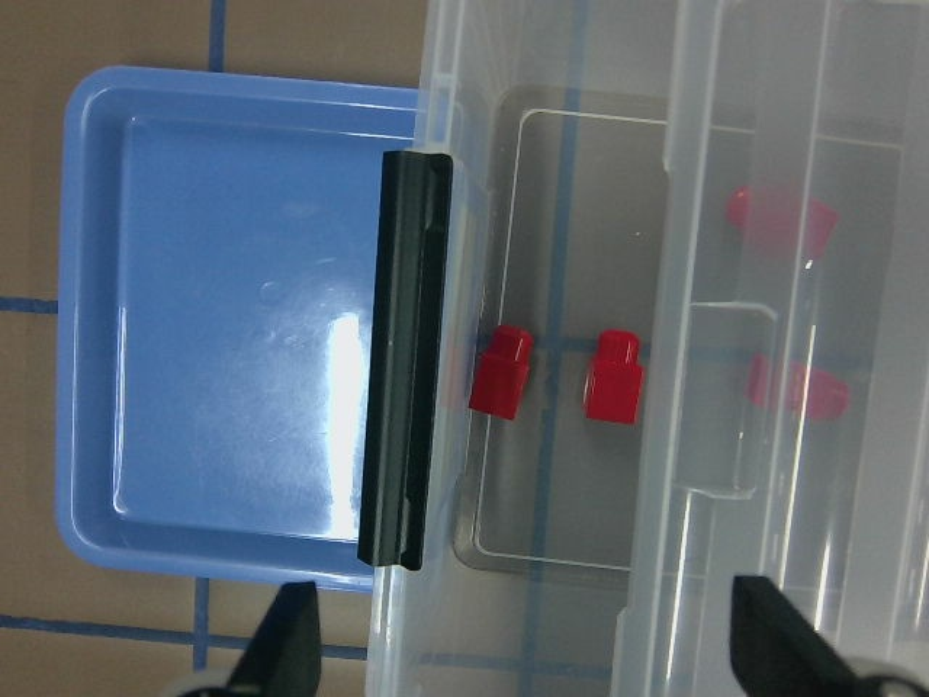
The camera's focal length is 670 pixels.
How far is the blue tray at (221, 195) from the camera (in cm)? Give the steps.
Physical size ~ 32.7 cm
Edge pixels: (198, 573), (244, 76)
Size in pixels = sqrt((244 - 198)**2 + (573 - 76)**2) = 499 px
Depth = focal length * physical size / size in pixels = 670 * 32.7 / 499 = 43.9 cm
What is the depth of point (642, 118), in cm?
43.5
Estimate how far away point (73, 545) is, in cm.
45.1
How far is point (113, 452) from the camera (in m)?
0.469
